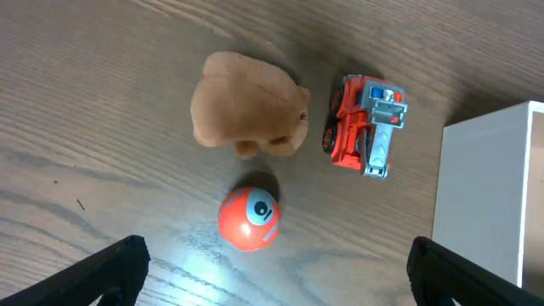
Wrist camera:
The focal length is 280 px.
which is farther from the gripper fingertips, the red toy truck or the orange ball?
red toy truck
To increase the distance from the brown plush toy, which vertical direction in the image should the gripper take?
down
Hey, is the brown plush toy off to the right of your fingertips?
no
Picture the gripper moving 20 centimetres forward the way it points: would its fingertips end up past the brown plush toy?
yes
